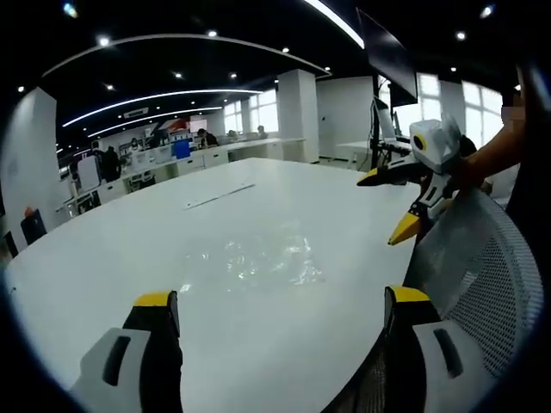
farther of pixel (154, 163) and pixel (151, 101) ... Pixel (151, 101).
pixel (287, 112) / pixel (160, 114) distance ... 4.46 m.
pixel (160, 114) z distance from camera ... 4.72 m.
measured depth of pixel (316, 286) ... 0.25 m.
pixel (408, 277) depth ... 0.25 m.
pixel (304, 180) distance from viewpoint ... 0.77 m.
